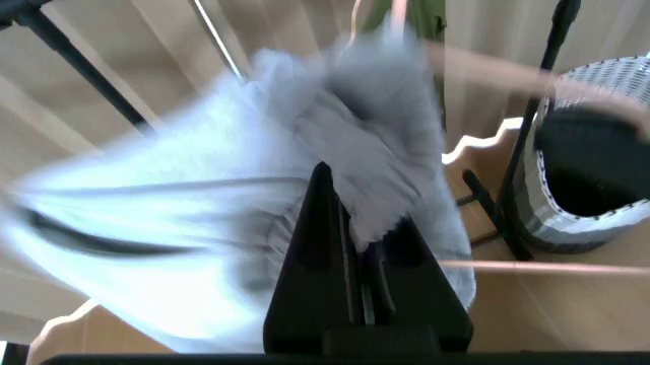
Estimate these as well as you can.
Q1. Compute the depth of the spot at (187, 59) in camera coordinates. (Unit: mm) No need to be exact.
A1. 669 millimeters

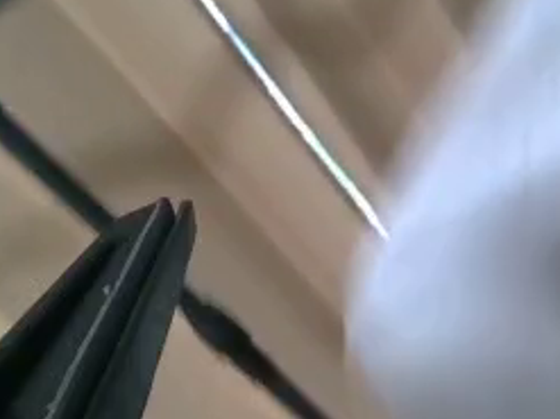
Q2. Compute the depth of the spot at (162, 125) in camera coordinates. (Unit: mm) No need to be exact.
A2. 747 millimeters

